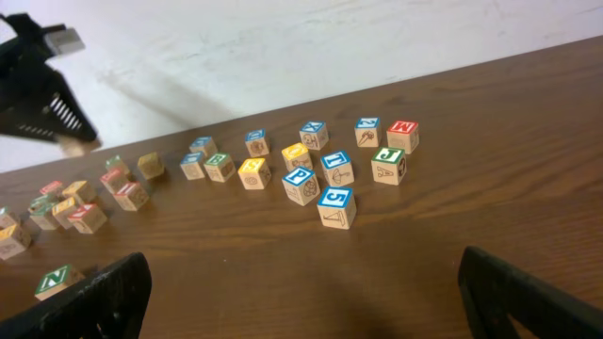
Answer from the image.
To align with the gripper, the red-rimmed cube near (402, 132) must be shifted in the image frame to the left.
Vertical direction in the photo, the red-rimmed cube near (402, 132) to the block near (335, 202): down.
The block near (335, 202) is, relative to the gripper in this image, on the right.
